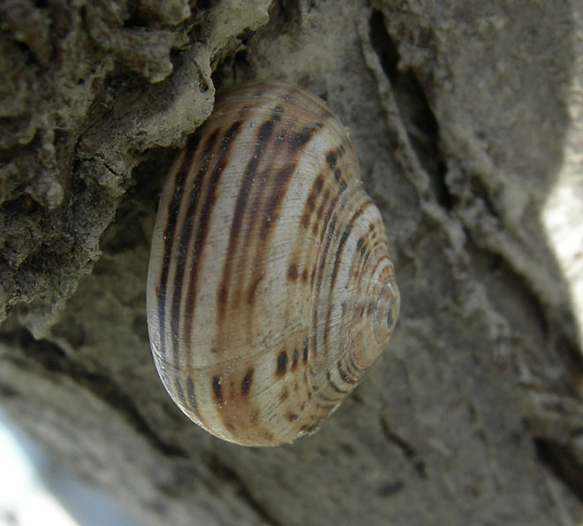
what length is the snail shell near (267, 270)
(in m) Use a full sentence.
The longest side of the snail shell near (267, 270) is approximately 0.018m.

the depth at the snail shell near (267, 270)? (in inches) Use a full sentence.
From the lens, the snail shell near (267, 270) is about 1.5in away.

